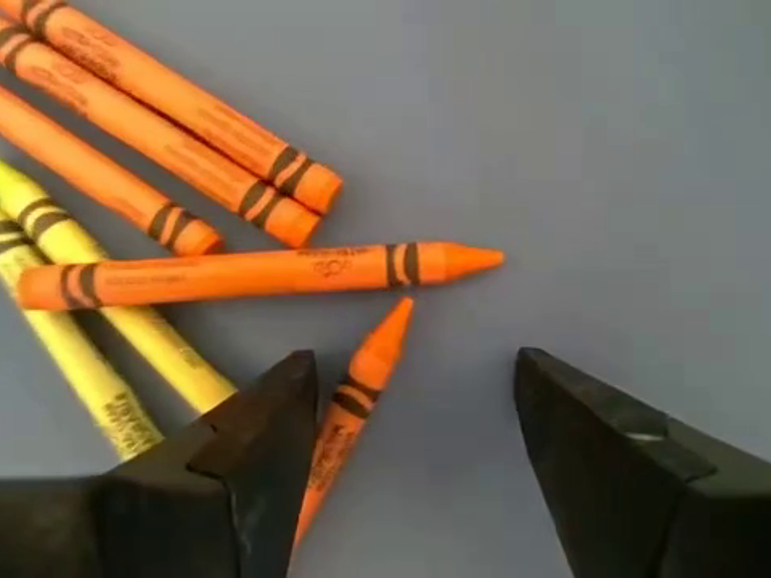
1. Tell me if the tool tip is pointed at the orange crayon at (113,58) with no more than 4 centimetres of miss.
No
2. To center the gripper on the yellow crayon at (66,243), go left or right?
Left for the yellow crayon at (66,243).
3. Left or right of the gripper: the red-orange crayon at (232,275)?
Should be left.
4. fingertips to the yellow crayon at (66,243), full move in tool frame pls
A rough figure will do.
Move 7 centimetres to the left, 3 centimetres up and 1 centimetre forward.
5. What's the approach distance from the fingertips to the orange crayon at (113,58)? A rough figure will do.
2 centimetres.
